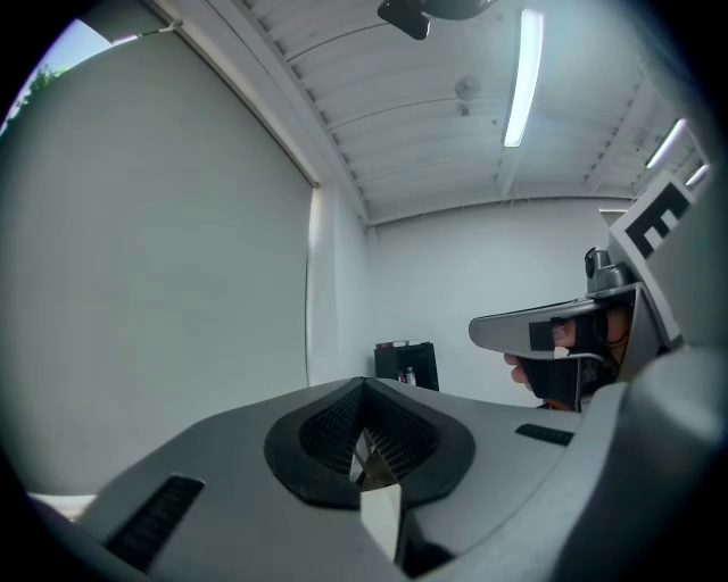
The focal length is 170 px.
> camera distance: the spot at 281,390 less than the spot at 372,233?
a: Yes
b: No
a: Yes
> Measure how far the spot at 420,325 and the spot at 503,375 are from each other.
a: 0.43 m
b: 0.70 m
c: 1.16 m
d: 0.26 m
c: 1.16 m
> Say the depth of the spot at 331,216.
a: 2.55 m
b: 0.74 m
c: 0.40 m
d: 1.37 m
d: 1.37 m
